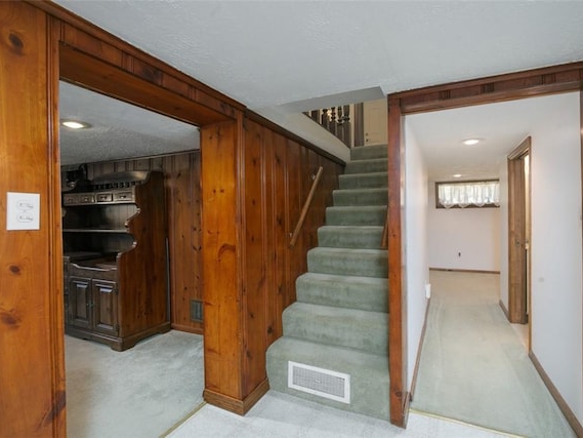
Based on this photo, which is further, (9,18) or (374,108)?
(374,108)

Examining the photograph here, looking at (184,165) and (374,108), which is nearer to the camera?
(184,165)

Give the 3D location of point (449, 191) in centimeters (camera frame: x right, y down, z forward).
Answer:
(351, -61, 657)

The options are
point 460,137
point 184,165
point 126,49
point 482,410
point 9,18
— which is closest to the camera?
point 9,18

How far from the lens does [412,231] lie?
2.36 m

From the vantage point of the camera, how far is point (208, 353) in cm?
213

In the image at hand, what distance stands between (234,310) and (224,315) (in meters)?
0.09

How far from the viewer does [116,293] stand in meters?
3.08

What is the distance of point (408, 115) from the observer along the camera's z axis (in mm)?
2031

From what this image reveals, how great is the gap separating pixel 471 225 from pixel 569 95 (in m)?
5.23

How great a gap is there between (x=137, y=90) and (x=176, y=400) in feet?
6.72

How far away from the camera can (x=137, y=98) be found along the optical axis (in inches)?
63.2

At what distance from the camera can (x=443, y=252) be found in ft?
22.0

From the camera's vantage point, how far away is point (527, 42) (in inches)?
49.4

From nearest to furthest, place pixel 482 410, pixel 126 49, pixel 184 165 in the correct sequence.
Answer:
pixel 126 49
pixel 482 410
pixel 184 165

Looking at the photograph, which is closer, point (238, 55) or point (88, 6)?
point (88, 6)

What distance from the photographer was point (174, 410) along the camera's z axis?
206cm

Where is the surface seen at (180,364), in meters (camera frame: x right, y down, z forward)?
(-0.99, 1.31, 2.71)

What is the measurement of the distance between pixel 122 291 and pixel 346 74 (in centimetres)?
292

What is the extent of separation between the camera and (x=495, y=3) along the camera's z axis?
3.35 ft

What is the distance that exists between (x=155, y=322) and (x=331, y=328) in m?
2.14

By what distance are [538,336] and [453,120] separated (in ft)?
6.24

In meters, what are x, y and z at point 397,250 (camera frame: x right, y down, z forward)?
(0.66, 0.20, 1.86)
